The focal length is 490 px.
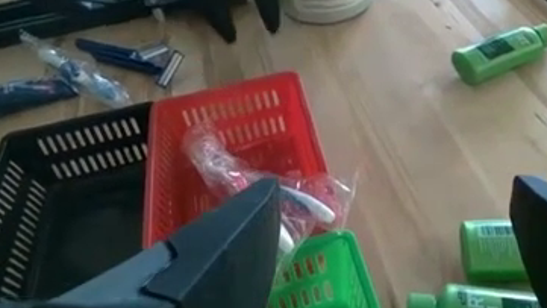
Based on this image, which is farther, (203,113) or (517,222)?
(203,113)

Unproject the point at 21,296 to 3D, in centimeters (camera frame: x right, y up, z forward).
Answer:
(-16.1, -9.1, 36.1)

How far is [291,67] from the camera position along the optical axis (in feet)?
1.590

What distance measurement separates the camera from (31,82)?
0.516 meters

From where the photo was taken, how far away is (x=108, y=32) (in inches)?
23.27

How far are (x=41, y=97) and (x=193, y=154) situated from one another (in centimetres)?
21.9

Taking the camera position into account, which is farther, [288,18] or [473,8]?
[288,18]

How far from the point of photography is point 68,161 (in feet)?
1.368

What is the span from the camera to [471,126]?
1.264 ft

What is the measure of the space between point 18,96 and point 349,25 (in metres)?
0.330

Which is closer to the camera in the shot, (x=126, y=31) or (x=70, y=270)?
(x=70, y=270)

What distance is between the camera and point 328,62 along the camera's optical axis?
1.575 ft

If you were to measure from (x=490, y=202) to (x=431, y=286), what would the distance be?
0.079 metres

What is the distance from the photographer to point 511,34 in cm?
41.5

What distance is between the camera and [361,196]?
36.4 cm

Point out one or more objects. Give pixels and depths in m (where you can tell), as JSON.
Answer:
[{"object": "clear packet", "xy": [220, 163]}, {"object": "red basket", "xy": [243, 120], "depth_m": 0.404}]

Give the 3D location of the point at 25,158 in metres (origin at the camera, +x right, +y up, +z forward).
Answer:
(-0.182, -0.002, 0.404)

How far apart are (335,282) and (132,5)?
1.423 ft
